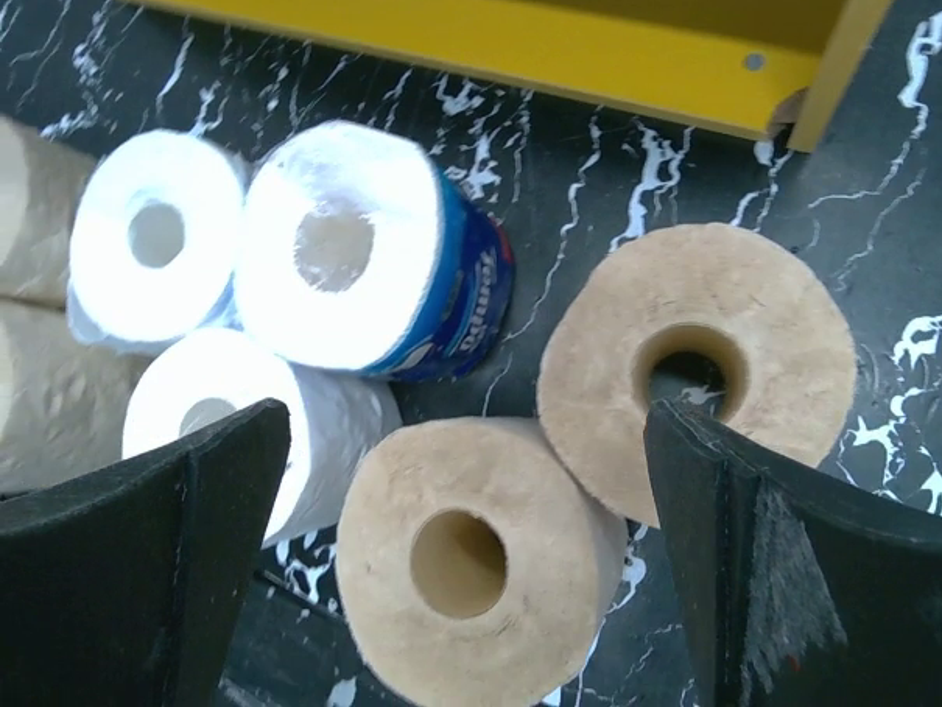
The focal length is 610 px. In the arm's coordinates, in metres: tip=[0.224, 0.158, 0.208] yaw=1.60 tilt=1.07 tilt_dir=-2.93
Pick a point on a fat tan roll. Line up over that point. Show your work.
Fat tan roll: at (42, 175)
Going straight down, the gripper lands at: (546, 418)
Gap right in the picture ≈ -0.279 m
Gap up in the picture ≈ 0.136 m
Picture right, in the arm's axes = (cos(yaw), sin(yaw)) = (cos(1.60), sin(1.60)) = (-0.029, 1.000)
Picture up, in the arm's axes = (-sin(yaw), cos(yaw)) = (-1.000, -0.029)
Move = gap right × picture right + gap up × picture up = -0.279 × (-0.029, 1.000) + 0.136 × (-1.000, -0.029) = (-0.128, -0.283) m
Target = tip + move = (0.224, 0.158) + (-0.128, -0.283) = (0.096, -0.125) m
Length of the move = √((-0.128)² + (-0.283)²) = 0.311 m
Lined up already (within 0.02 m)? 0.311 ≥ 0.02, so no
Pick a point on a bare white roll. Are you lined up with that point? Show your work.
Bare white roll: at (161, 206)
Going straight down, the gripper lands at: (546, 418)
Gap right in the picture ≈ -0.197 m
Gap up in the picture ≈ 0.109 m
Picture right, in the arm's axes = (cos(yaw), sin(yaw)) = (cos(1.60), sin(1.60)) = (-0.029, 1.000)
Picture up, in the arm's axes = (-sin(yaw), cos(yaw)) = (-1.000, -0.029)
Move = gap right × picture right + gap up × picture up = -0.197 × (-0.029, 1.000) + 0.109 × (-1.000, -0.029) = (-0.103, -0.200) m
Target = tip + move = (0.224, 0.158) + (-0.103, -0.200) = (0.121, -0.042) m
Length of the move = √((-0.103)² + (-0.200)²) = 0.225 m
Lined up (within 0.02 m)? 0.225 ≥ 0.02, so no
